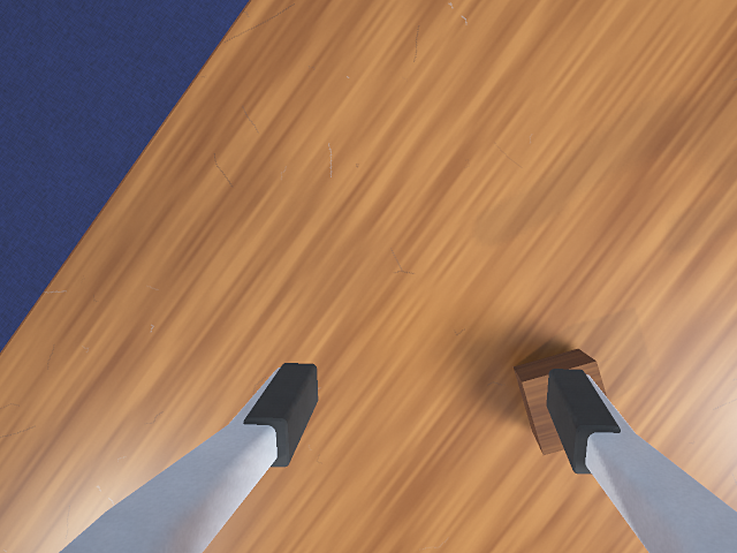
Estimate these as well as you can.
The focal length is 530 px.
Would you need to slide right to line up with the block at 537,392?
Yes
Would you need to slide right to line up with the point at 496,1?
Yes
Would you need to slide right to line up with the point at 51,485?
No
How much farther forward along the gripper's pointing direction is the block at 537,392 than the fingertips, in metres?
0.040 metres
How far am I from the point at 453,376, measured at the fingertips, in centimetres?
7.4 centimetres
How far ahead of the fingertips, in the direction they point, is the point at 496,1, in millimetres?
100 millimetres
